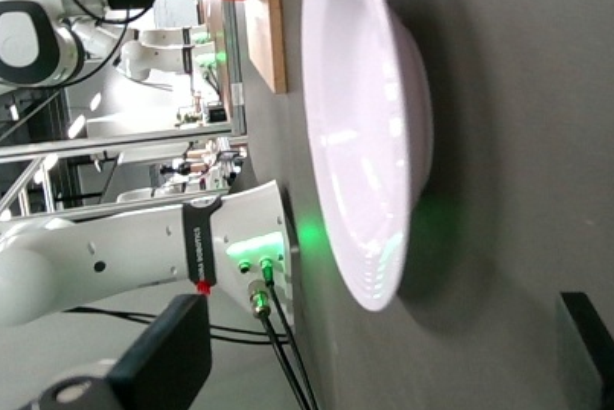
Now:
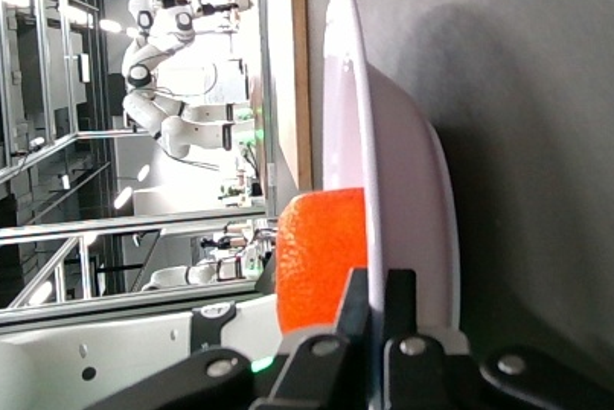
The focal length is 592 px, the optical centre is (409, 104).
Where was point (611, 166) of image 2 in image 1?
[500, 22]
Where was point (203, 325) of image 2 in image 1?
[194, 216]
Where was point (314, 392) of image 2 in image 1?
on the gripper
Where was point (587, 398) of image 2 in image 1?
on the gripper
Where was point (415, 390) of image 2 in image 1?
on the gripper
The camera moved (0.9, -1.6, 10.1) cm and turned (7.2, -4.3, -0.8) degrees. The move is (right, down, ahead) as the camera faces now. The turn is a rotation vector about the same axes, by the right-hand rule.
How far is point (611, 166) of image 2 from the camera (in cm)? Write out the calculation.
Match in image 1: (500, 22)
Lens distortion: small
Corrected for the turn = (500, 22) rotated by (-7.2, 4.3, 0.8) degrees = (546, 98)
Parallax in y = 98 - 166 = -68 px
Pixels from centre = 98 - 104 = -6 px
Depth = (focal length · move down - pixels from centre · move ahead) / parallax = (592 · (-1.6) - (-6) · 10.1) / (-68) = (-947.2 - (-60.6)) / (-68) = -886.6 / (-68) = 13.0 cm
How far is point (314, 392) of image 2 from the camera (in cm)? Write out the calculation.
Match in image 1: it moves with the camera, so can't triangulate
Depth ≈ 10.1 cm
